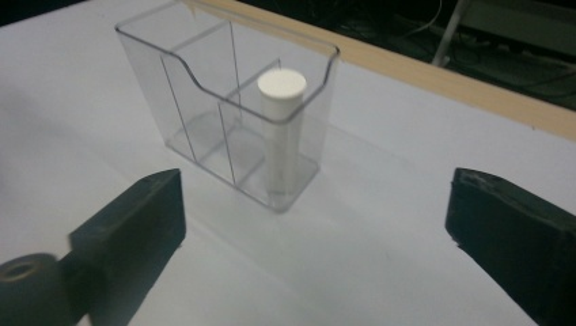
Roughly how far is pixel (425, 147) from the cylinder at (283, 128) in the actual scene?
It's about 0.162 metres.

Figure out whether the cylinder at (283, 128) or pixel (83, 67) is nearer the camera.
The cylinder at (283, 128), by the look of it.

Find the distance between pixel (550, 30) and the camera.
1.157 metres from the camera.

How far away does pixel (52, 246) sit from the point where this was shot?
About 0.192 metres.

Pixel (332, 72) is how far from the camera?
Somewhere near 0.166 metres.

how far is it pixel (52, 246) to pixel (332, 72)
I'd say 0.210 metres.

